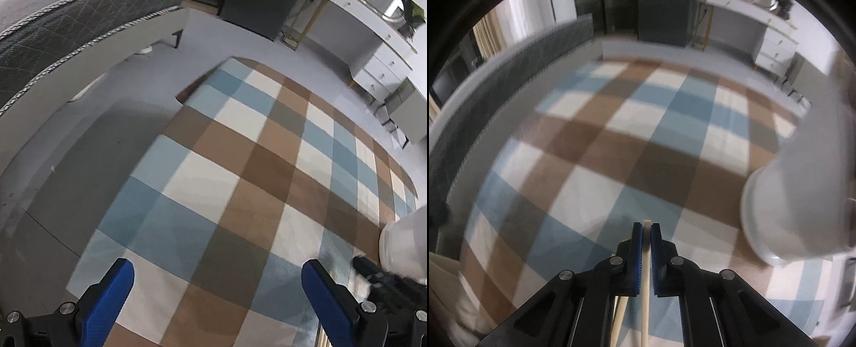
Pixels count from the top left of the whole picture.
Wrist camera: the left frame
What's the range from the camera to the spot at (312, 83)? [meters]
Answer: Close to 1.264 metres.
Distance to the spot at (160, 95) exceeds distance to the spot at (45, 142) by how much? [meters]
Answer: Looks like 0.233 metres.
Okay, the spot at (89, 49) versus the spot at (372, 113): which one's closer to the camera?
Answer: The closer one is the spot at (89, 49).
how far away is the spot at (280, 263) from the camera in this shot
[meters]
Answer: Roughly 0.207 metres.
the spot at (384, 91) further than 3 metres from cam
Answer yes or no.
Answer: No
